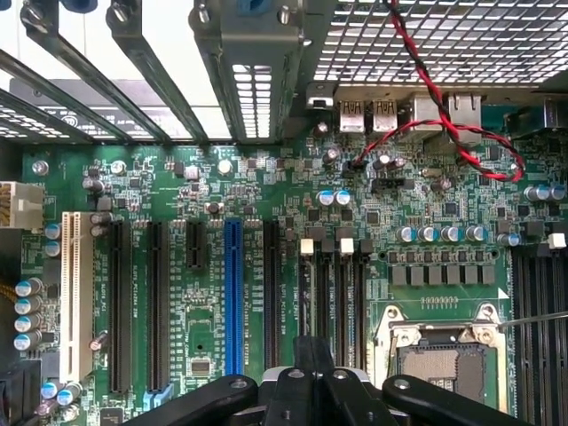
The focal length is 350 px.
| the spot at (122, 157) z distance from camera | 0.19 m |
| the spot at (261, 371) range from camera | 0.19 m |
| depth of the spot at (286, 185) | 0.20 m |
